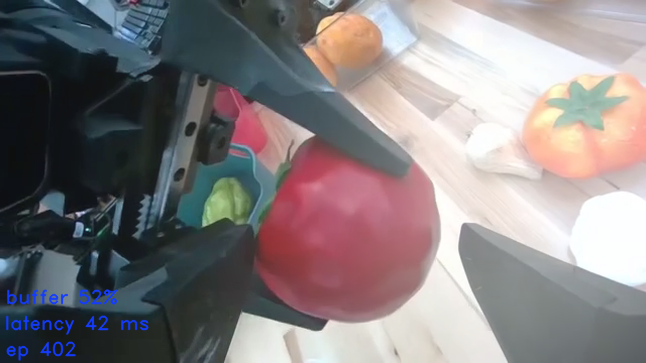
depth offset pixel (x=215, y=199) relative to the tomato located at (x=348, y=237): 13 inches
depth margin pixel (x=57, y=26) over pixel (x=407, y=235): 1 inch
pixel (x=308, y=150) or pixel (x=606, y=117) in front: pixel (x=308, y=150)
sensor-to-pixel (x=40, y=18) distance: 5 inches
